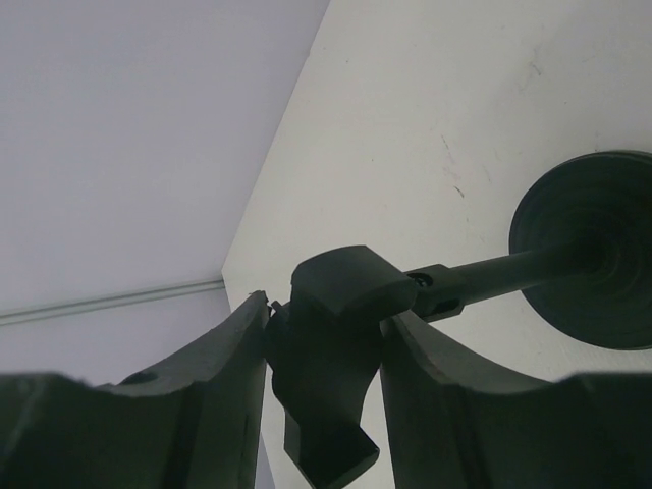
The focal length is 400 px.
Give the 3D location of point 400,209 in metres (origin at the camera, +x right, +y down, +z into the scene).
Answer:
(0.071, -0.039, 0.383)

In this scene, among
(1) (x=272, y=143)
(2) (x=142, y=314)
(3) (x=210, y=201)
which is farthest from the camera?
(2) (x=142, y=314)

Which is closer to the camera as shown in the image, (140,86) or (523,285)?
(523,285)

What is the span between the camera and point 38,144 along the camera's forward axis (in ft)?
1.64

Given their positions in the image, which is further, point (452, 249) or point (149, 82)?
point (149, 82)

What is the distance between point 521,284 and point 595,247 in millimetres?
70

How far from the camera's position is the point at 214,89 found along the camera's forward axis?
1.658 ft

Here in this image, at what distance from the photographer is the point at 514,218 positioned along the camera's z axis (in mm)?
267

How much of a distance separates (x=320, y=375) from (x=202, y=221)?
28.76 inches

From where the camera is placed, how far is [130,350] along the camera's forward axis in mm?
966

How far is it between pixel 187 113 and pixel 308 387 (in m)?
0.50

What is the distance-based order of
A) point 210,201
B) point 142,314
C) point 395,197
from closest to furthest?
point 395,197 → point 210,201 → point 142,314

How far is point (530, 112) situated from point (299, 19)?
12.21 inches

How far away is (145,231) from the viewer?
0.77 metres

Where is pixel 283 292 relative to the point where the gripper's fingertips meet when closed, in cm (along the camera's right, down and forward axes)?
(-7.3, 5.6, 53.5)

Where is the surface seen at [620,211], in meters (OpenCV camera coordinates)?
(0.153, -0.020, 0.205)

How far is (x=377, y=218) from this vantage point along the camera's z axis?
0.42 meters

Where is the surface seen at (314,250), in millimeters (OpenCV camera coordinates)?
(-18, 0, 559)

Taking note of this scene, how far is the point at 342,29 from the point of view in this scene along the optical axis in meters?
0.43

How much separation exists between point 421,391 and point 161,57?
0.48m

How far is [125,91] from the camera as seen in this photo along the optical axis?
18.47 inches

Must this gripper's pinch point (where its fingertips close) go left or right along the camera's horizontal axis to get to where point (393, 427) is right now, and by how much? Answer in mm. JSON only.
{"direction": "right", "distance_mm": 21}

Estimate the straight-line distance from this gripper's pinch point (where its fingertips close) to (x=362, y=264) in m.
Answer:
0.04

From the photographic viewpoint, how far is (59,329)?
92.6cm

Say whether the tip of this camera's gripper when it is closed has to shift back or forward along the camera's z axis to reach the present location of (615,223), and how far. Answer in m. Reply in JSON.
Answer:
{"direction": "forward", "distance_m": 0.058}

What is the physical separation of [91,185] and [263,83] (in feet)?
1.02

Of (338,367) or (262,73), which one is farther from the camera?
(262,73)
